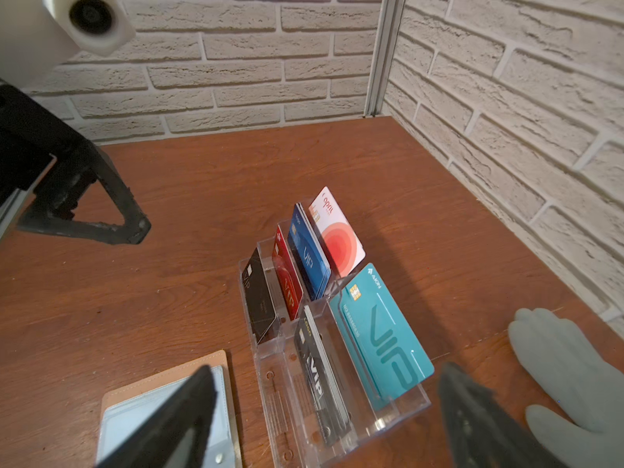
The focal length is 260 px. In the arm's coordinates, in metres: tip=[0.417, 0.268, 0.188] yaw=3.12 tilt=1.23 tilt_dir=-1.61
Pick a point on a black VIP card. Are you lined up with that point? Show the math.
Black VIP card: pixel (332, 415)
Where the gripper would land, going straight down: (311, 446)
Offset right in the picture ≈ 0.013 m
Offset up in the picture ≈ 0.010 m
Picture right, in the arm's axes = (cos(yaw), sin(yaw)) = (cos(3.12), sin(3.12)) = (-1.000, 0.022)
Picture up, in the arm's axes = (-sin(yaw), cos(yaw)) = (-0.022, -1.000)
Move = offset right · picture right + offset up · picture up = 0.013 · (-1.000, 0.022) + 0.010 · (-0.022, -1.000) = (-0.013, -0.010) m
Target = tip + move = (0.417, 0.268) + (-0.013, -0.010) = (0.404, 0.258) m
Distance to move = √((-0.013)² + (-0.010)²) = 0.016 m
Lined up (within 0.02 m)? 0.016 < 0.02, so yes
